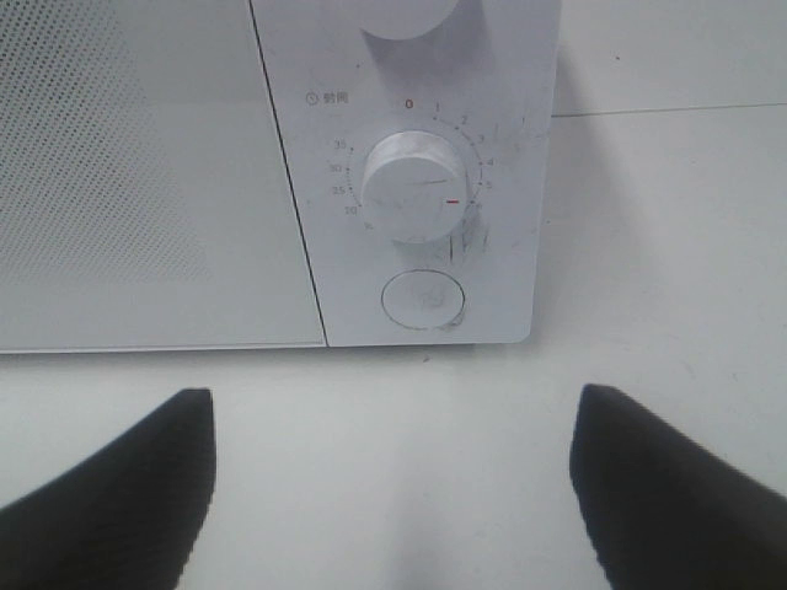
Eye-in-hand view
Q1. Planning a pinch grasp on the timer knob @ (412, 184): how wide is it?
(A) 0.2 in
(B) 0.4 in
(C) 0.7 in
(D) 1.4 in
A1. D

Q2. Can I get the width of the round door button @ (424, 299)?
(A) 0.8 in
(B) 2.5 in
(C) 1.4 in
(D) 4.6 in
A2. C

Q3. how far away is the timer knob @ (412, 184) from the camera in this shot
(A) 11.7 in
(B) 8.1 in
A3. B

